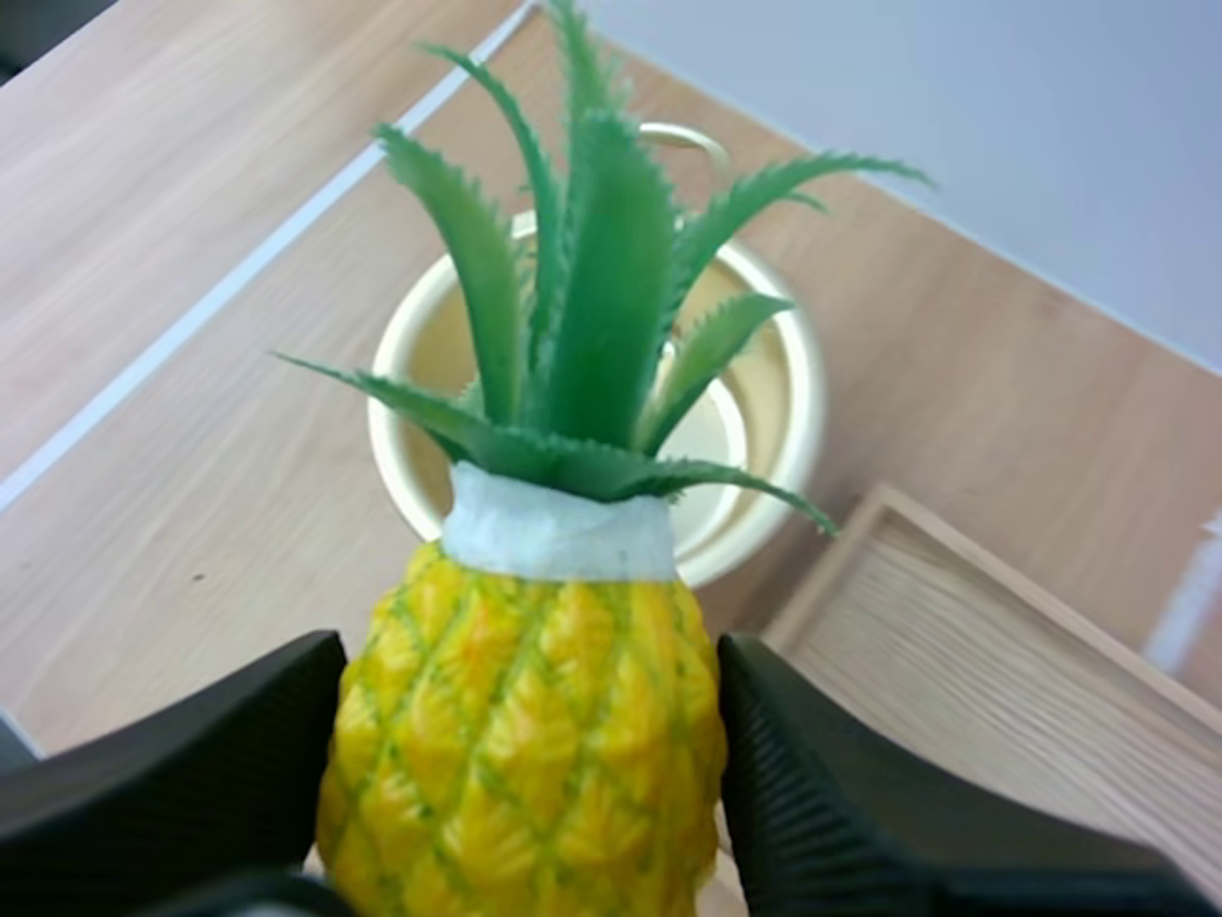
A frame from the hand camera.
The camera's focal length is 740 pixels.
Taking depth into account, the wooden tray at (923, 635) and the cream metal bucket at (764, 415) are 110 mm apart.
